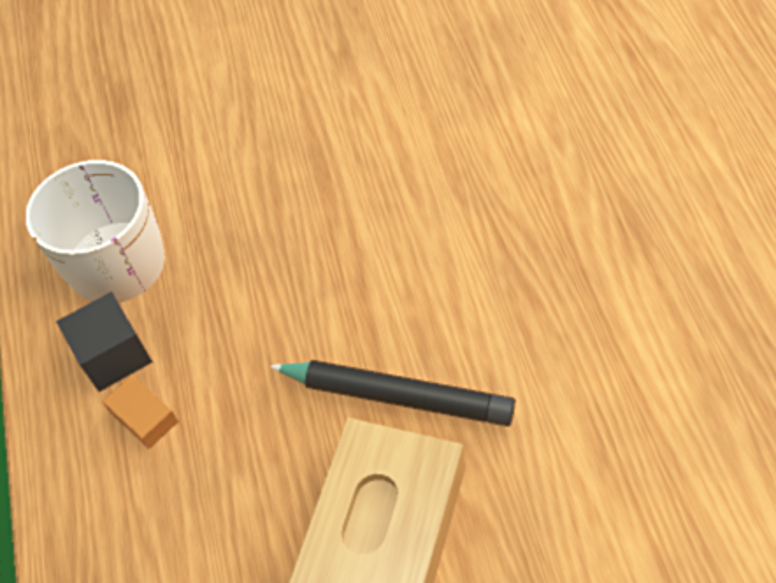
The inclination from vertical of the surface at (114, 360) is 0 deg.
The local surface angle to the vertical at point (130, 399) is 90 deg.
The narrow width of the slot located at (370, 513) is 0.8 inches.
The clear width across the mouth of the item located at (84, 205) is 2.3 inches.
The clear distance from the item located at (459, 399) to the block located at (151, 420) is 2.2 inches.
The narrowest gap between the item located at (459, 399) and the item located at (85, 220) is 3.7 inches.
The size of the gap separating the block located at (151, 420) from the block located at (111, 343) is 0.4 inches.
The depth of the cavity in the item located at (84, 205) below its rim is 2.1 inches.
